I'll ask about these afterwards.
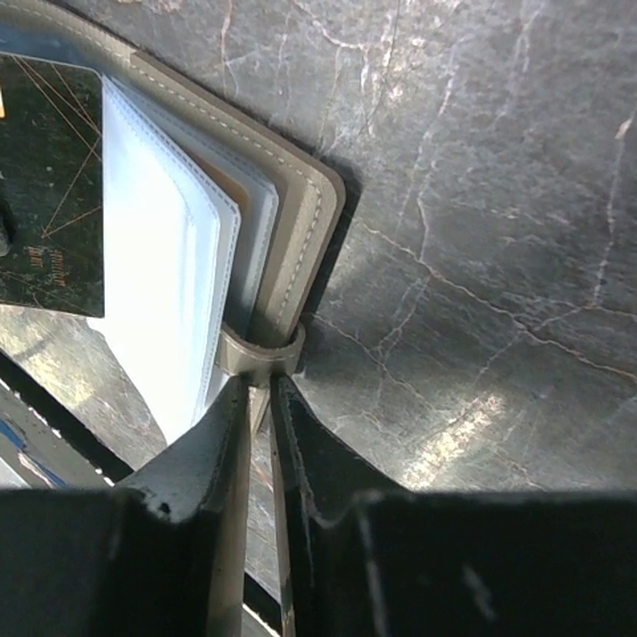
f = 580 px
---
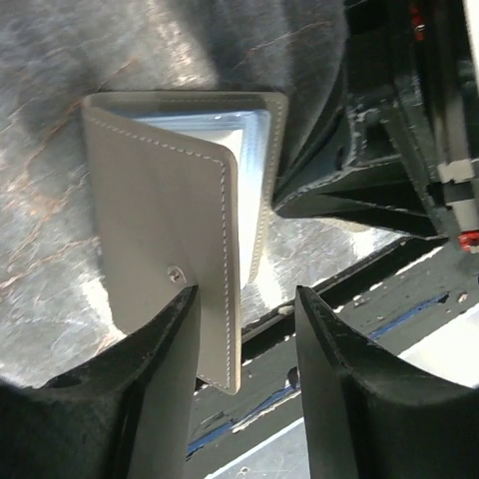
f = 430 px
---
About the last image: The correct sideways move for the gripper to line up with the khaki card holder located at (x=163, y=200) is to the left.
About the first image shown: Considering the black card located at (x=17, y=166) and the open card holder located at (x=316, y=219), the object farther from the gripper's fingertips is the black card.
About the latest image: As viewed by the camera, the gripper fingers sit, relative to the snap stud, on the right.
